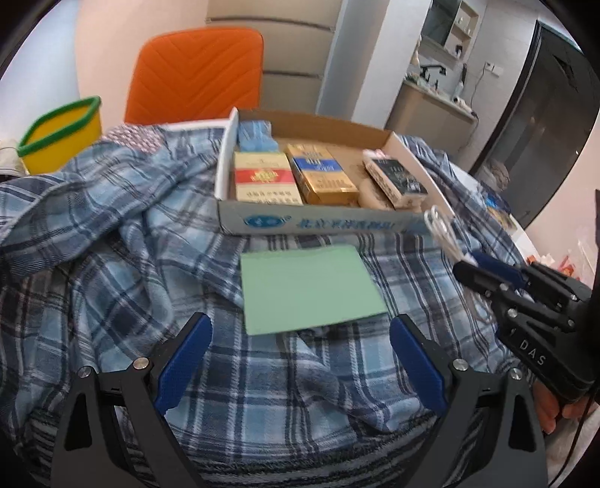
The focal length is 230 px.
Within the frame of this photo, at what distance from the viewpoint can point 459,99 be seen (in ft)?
3.88

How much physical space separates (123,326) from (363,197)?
0.24 m

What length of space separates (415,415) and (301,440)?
78mm

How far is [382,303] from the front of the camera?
0.15 m

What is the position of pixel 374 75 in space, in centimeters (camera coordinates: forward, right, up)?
(87.0, 38.4, 88.3)

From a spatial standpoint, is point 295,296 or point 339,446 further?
point 295,296

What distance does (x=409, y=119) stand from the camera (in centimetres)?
110.6

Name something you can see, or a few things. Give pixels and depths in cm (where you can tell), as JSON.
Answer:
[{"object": "blue plaid shirt", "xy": [113, 262], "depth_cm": 13.4}, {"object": "cable", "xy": [440, 225]}, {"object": "folded green cloth", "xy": [308, 286], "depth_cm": 15.6}, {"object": "orange chair", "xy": [195, 75], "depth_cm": 38.7}, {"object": "yellow bin", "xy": [60, 138]}]

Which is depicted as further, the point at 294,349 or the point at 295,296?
the point at 295,296

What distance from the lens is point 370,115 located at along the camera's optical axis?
1.08m

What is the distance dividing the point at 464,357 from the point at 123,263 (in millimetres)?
297

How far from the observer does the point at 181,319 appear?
0.14 metres

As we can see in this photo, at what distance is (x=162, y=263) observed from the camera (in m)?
0.14

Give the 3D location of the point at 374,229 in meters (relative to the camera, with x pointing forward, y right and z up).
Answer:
(0.201, 0.069, 0.019)

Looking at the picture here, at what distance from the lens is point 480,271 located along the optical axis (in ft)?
0.42

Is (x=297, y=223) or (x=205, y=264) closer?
(x=205, y=264)

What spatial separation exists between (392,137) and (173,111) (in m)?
0.51

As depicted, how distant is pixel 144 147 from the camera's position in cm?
22.4
